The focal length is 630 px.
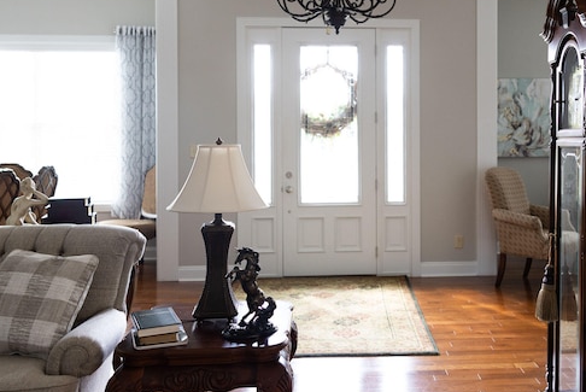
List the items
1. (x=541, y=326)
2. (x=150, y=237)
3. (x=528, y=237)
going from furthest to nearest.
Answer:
(x=150, y=237), (x=528, y=237), (x=541, y=326)

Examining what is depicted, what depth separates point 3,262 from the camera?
8.09 feet

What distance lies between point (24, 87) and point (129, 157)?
1.37m

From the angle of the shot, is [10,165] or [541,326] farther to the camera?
[10,165]

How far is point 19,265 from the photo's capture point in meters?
2.41

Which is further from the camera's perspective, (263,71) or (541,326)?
(263,71)

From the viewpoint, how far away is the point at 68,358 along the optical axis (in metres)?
2.11

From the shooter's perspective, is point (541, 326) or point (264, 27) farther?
point (264, 27)

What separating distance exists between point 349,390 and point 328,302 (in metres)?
1.76

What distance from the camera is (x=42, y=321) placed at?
7.40 ft

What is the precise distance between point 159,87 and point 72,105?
1.57m

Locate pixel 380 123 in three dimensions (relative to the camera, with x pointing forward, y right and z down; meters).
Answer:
(5.81, 0.81, -0.67)

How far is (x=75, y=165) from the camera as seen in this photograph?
6.63m

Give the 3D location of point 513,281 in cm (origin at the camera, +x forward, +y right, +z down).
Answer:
(568, 196, 76)

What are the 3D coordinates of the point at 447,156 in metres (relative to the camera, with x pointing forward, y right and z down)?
(5.85, 1.43, -0.37)

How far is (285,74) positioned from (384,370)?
122 inches

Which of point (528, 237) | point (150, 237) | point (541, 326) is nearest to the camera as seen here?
point (541, 326)

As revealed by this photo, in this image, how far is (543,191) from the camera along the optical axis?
6813 mm

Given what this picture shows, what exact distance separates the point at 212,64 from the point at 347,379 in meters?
3.26

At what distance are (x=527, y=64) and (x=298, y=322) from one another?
159 inches

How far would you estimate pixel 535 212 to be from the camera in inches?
235

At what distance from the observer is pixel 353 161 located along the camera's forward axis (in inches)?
229

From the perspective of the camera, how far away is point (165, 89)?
5547 millimetres
